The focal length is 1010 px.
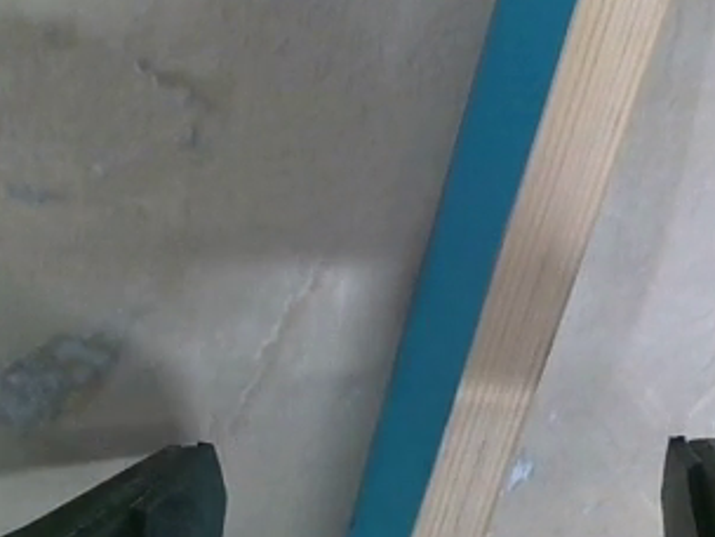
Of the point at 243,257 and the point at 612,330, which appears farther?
the point at 612,330

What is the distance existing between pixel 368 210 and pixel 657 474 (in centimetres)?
9.4

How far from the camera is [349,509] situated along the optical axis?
17.8 cm

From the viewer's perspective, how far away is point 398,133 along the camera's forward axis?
14.7 centimetres

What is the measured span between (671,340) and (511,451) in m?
0.039

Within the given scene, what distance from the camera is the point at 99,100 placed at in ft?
0.431

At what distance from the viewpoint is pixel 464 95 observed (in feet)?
0.482

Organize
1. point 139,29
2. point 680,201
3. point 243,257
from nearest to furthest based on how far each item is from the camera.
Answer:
point 139,29 → point 243,257 → point 680,201

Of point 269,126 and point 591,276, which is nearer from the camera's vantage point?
point 269,126

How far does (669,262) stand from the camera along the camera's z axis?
176 millimetres

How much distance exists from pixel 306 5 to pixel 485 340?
60mm

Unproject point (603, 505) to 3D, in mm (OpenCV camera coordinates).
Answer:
(51, 48, 202)

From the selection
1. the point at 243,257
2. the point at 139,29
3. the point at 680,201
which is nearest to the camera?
the point at 139,29

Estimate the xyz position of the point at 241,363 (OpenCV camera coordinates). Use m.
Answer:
(-0.017, 0.015, 0.157)

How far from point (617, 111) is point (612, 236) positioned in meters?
0.026

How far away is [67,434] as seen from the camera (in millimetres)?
153

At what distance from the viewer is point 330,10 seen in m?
0.135

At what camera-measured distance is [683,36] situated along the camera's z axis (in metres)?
0.155

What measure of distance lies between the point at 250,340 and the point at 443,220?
34 millimetres

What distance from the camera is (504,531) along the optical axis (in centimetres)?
19.5

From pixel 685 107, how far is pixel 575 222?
0.090ft

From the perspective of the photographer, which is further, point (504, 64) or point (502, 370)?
point (502, 370)

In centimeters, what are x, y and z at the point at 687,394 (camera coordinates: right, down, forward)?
(6.6, 2.5, 19.5)
